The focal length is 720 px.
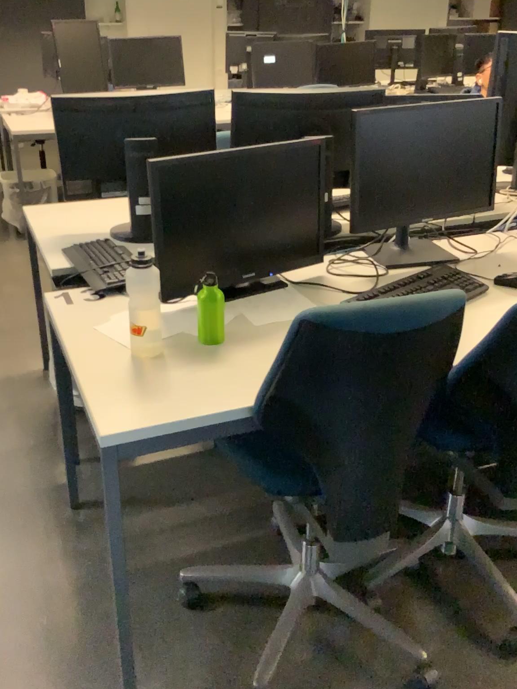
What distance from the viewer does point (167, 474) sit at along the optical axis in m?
2.45

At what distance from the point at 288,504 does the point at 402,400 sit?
0.78m

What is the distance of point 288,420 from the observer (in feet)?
4.72

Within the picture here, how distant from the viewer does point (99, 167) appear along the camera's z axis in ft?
7.97

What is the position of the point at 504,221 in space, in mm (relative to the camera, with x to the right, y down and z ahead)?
(892, -448, 2603)

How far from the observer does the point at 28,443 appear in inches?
103

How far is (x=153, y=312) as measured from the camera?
69.0 inches

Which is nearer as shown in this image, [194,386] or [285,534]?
[194,386]

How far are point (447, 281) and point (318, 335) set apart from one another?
0.99 meters

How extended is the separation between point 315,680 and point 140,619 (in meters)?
0.47

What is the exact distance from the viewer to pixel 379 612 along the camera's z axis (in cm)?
192

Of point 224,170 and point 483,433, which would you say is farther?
point 224,170

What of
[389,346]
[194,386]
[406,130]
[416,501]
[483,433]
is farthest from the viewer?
[416,501]

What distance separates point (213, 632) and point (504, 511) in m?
0.82

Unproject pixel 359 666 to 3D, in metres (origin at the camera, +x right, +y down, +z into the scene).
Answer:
(0.24, 0.78, 1.79)

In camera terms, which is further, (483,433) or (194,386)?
(483,433)

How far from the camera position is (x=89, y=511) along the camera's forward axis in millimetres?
2297

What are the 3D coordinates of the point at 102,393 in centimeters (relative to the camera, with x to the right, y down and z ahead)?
(-33, 10, 151)

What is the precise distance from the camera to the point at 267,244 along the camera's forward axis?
2.05 m

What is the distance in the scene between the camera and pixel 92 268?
2.14 m

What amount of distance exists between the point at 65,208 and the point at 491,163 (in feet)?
5.14

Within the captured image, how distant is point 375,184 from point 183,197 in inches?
25.3

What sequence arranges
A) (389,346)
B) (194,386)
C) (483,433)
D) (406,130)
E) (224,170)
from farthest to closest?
1. (406,130)
2. (224,170)
3. (483,433)
4. (194,386)
5. (389,346)
